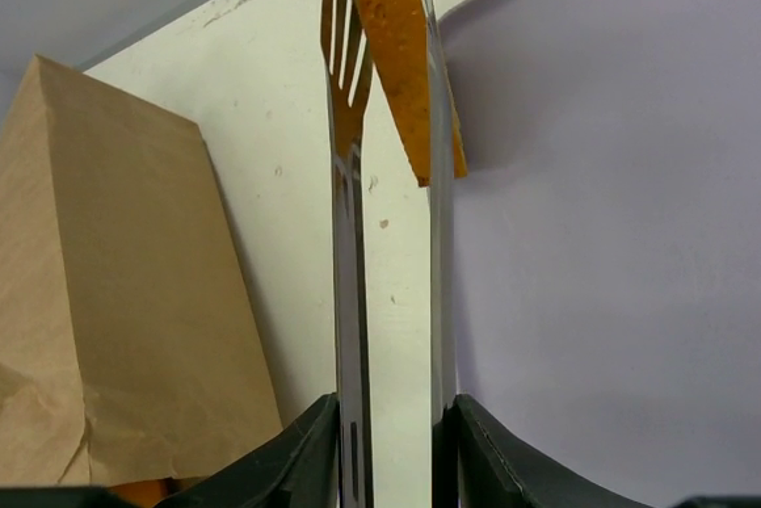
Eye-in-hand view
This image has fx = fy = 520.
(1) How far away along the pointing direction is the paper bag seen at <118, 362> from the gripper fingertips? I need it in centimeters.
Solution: approx. 6.6 cm
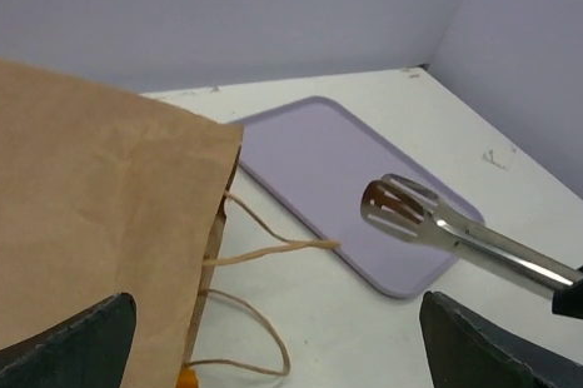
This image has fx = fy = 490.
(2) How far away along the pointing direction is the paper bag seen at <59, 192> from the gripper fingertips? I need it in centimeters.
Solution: approx. 14.0 cm
